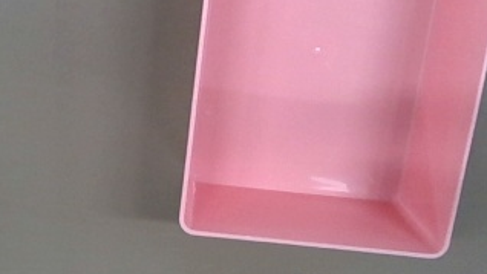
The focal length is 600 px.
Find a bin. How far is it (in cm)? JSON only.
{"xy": [343, 63], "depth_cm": 59.3}
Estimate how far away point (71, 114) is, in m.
0.612
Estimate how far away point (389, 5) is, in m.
0.580
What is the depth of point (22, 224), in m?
0.637
